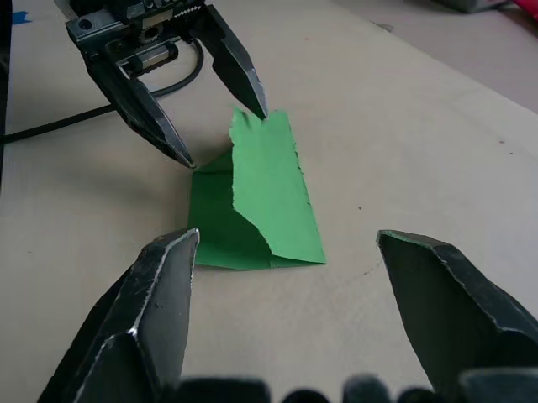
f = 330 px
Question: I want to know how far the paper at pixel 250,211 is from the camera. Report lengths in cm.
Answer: 16.7

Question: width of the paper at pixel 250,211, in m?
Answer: 0.074

